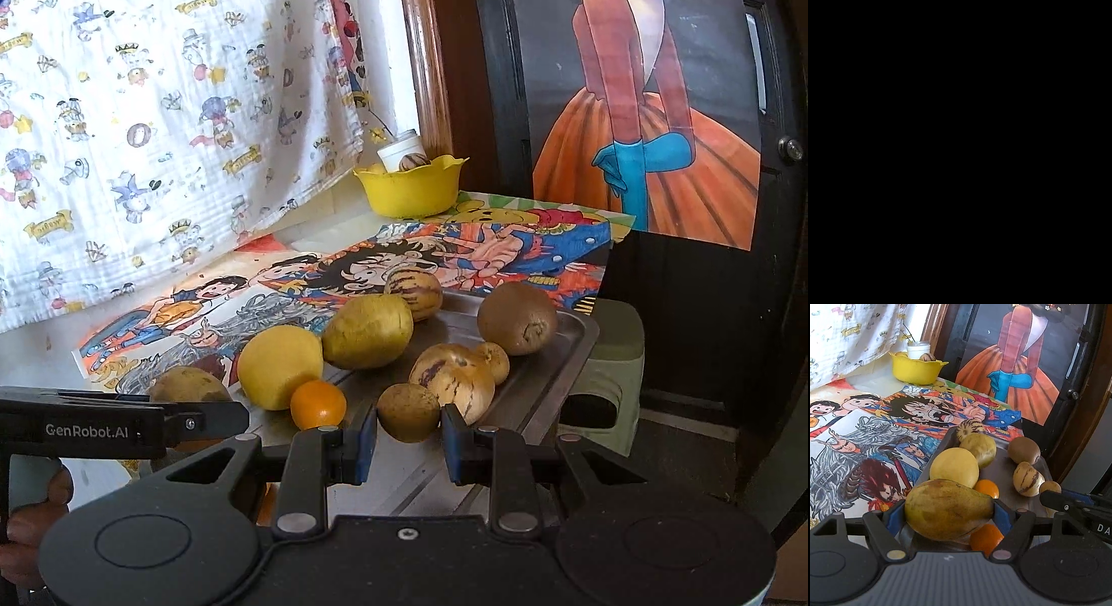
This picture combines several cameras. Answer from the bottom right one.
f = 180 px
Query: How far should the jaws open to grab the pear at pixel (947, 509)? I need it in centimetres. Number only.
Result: 5.9
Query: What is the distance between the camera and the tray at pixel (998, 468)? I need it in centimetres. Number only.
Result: 29.4
